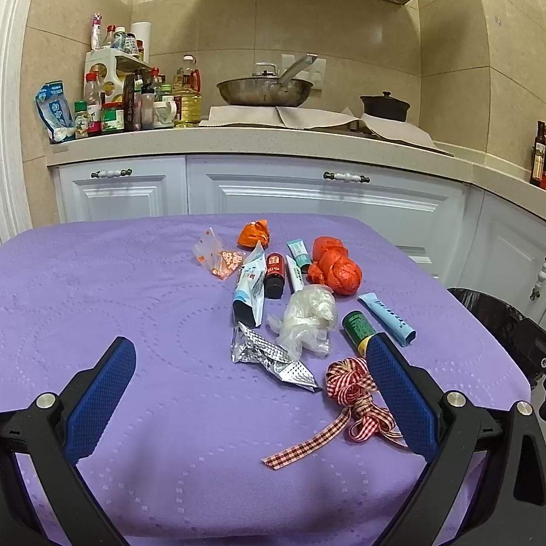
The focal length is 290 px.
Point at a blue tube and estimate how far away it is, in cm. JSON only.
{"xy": [394, 324], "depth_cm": 25.5}
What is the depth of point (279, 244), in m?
0.443
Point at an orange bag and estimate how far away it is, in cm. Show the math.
Location: (254, 232)
Edge pixels: (239, 235), (268, 232)
Size in the image = sqrt((268 - 239)**2 + (235 - 232)**2) = 29 px
True size ~ 4.5 cm
Distance = focal length * true size / size in the image = 290 * 4.5 / 29 = 45.0 cm
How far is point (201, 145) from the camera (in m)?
0.619
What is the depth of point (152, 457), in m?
0.145
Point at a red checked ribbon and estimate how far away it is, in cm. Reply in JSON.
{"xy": [350, 385], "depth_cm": 18.1}
